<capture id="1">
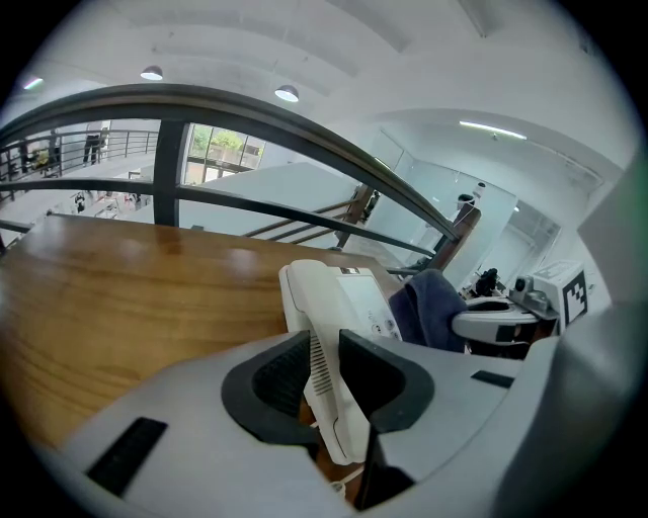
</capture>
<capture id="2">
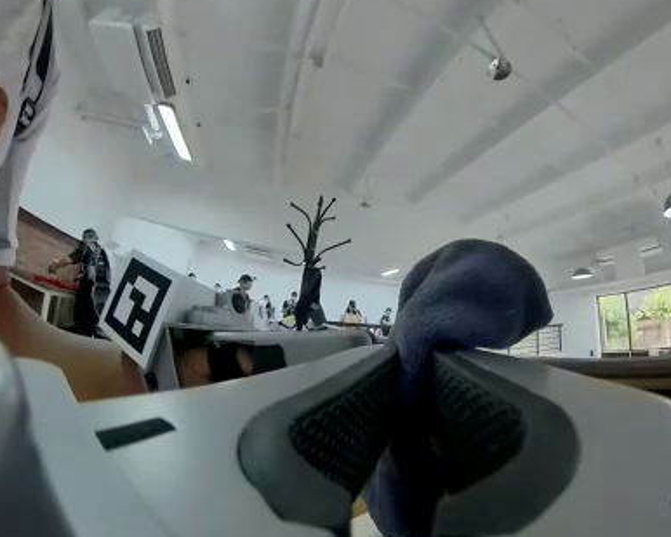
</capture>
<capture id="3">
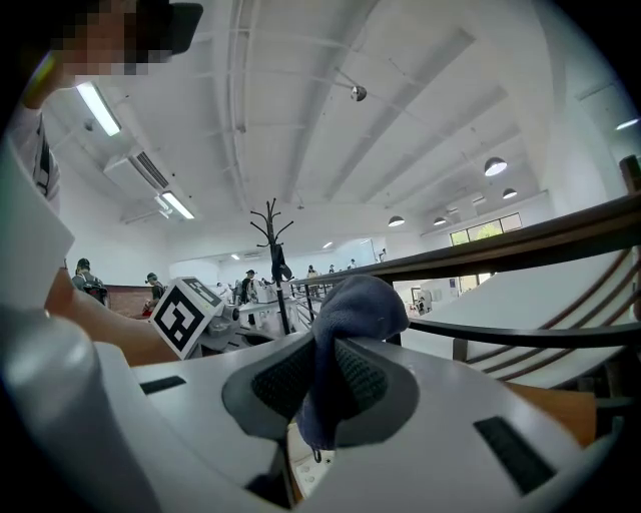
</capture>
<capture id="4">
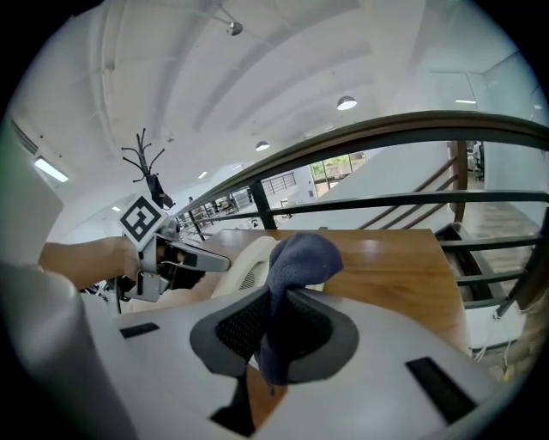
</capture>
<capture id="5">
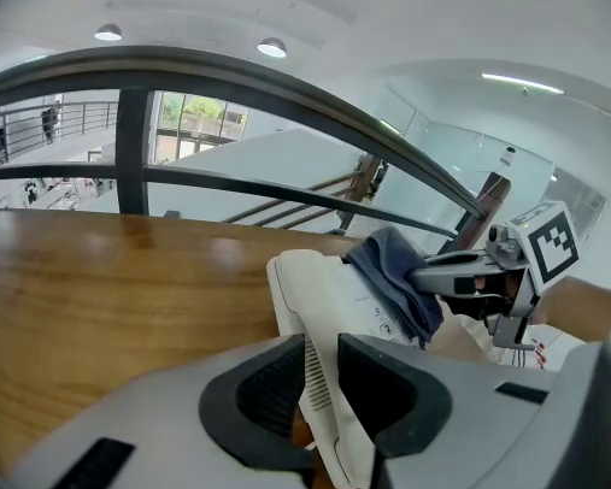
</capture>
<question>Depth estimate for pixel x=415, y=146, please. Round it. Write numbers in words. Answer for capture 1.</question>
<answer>Three hundred thirty-six centimetres.</answer>
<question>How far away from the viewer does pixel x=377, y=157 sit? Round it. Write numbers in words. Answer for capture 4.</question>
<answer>One hundred thirty-two centimetres.</answer>
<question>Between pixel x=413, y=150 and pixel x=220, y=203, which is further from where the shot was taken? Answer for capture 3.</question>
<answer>Pixel x=220, y=203.</answer>
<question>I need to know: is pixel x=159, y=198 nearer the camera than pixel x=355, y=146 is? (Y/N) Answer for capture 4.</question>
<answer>N.</answer>
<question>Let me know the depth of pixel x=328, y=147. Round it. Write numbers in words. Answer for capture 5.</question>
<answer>One hundred ninety-one centimetres.</answer>
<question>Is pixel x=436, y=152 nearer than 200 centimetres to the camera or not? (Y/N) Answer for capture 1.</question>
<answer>N.</answer>
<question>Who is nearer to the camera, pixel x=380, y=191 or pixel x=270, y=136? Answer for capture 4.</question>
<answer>Pixel x=380, y=191.</answer>
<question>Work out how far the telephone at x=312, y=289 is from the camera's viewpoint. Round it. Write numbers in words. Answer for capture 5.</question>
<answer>Fourteen centimetres.</answer>
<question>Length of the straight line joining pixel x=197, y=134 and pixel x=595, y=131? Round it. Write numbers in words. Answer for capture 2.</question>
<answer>Six hundred sixty-eight centimetres.</answer>
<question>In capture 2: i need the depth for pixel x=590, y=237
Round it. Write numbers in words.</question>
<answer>Four hundred forty-five centimetres.</answer>
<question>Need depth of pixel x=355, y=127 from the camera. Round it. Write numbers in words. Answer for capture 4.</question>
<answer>Twenty-seven centimetres.</answer>
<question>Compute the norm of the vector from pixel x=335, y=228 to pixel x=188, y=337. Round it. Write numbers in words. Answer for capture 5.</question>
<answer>Two hundred thirty-five centimetres.</answer>
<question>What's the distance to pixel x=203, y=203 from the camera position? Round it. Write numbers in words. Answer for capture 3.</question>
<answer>Three hundred seventy-six centimetres.</answer>
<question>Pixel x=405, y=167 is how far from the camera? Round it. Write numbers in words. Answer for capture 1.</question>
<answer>Three hundred eighty-three centimetres.</answer>
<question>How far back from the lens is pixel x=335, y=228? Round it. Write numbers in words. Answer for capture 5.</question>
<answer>Two hundred forty-three centimetres.</answer>
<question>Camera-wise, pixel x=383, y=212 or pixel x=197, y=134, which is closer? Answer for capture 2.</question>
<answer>Pixel x=197, y=134.</answer>
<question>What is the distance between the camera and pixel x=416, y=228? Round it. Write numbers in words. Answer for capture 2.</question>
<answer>Five hundred ninety-five centimetres.</answer>
